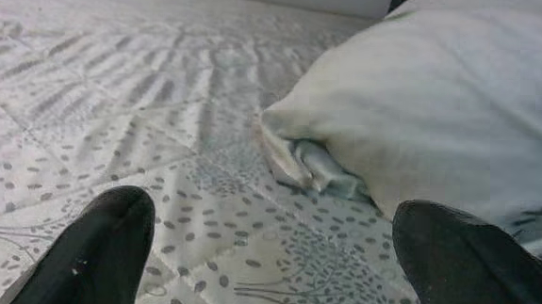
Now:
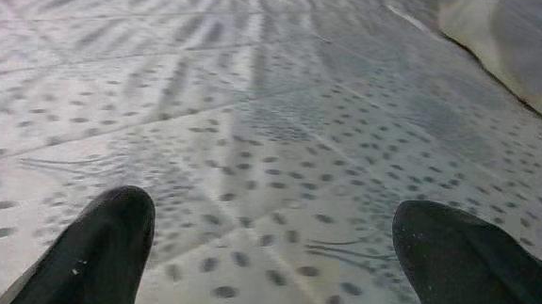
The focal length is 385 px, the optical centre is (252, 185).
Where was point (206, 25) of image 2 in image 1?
[158, 84]
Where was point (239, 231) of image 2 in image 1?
[177, 279]
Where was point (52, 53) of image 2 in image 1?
[10, 121]
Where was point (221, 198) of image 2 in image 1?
[163, 250]
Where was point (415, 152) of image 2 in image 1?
[340, 195]
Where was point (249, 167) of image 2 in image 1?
[189, 220]
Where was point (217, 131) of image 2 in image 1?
[162, 188]
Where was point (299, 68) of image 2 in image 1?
[241, 121]
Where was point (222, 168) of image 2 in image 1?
[165, 223]
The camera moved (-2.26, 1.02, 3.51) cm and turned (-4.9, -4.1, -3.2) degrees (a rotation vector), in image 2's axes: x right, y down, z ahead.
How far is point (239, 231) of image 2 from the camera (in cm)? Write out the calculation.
Match in image 1: (177, 279)
Lens distortion: small
Corrected for the turn = (177, 279) rotated by (4.9, 4.1, 3.2) degrees = (202, 240)
Parallax in x = 202 − 239 = -37 px
Pixels from centre = 202 − 252 = -50 px
Depth = (focal length × move right − pixels from centre × move ahead) / parallax = (385 × (-2.26) − (-50) × 3.51) / (-37) = (-870.1 − (-175.5)) / (-37) = -694.6 / (-37) = 18.8 cm
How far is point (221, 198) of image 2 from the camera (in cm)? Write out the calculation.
Match in image 1: (163, 250)
Lens distortion: small
Corrected for the turn = (163, 250) rotated by (4.9, 4.1, 3.2) degrees = (190, 212)
Parallax in x = 190 − 221 = -31 px
Pixels from centre = 190 − 252 = -62 px
Depth = (focal length × move right − pixels from centre × move ahead) / parallax = (385 × (-2.26) − (-62) × 3.51) / (-31) = (-870.1 − (-217.62)) / (-31) = -652.48 / (-31) = 21.0 cm
